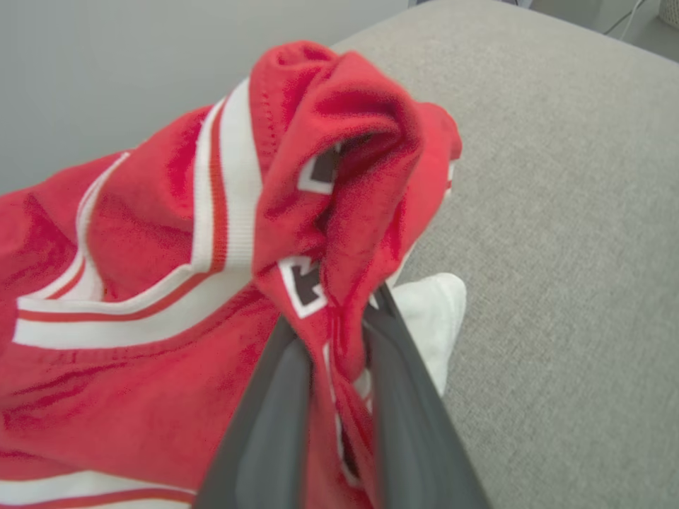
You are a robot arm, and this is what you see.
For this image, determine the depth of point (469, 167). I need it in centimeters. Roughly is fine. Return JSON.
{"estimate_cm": 23}
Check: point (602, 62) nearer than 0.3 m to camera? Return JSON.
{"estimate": false}
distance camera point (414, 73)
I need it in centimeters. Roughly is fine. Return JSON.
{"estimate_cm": 31}
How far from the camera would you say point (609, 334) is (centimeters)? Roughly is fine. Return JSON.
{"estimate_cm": 17}
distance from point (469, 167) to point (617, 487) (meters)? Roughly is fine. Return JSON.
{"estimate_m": 0.18}
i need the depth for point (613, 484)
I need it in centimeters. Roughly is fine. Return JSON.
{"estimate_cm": 14}
